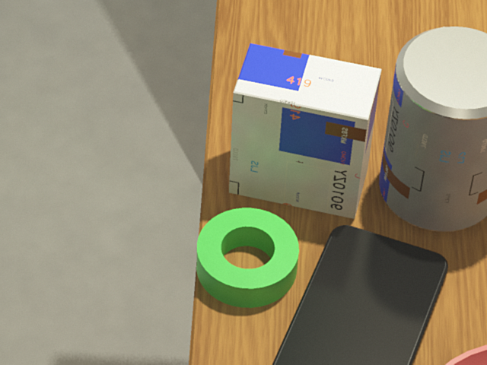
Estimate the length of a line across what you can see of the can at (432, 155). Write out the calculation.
True span ≈ 12.5 cm
Edges: (432, 29), (432, 230)
Apparent span = 230 - 29 = 201 px
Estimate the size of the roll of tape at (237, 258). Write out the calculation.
True span ≈ 5.9 cm
Edges: (196, 258), (297, 258)
Apparent span = 297 - 196 = 101 px
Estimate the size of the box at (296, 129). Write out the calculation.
True span ≈ 8.7 cm
Edges: (232, 117), (371, 144)
Apparent span = sqrt((371 - 232)^2 + (144 - 117)^2) = 142 px
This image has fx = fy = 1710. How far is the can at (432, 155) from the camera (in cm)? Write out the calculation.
Distance = focal length * true span / apparent span = 1710 * 12.5 / 201 = 106.3 cm
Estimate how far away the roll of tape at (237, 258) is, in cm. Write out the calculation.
Distance = focal length * true span / apparent span = 1710 * 5.9 / 101 = 99.9 cm
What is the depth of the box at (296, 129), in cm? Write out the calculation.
Distance = focal length * true span / apparent span = 1710 * 8.7 / 142 = 104.8 cm
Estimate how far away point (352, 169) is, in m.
1.018
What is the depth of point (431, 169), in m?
1.003
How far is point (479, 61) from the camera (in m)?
0.990
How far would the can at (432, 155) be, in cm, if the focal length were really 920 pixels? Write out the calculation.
Distance = focal length * true span / apparent span = 920 * 12.5 / 201 = 57.2 cm
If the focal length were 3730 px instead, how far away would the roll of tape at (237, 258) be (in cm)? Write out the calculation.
Distance = focal length * true span / apparent span = 3730 * 5.9 / 101 = 217.9 cm
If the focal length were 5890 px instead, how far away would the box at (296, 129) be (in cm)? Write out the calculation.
Distance = focal length * true span / apparent span = 5890 * 8.7 / 142 = 360.9 cm
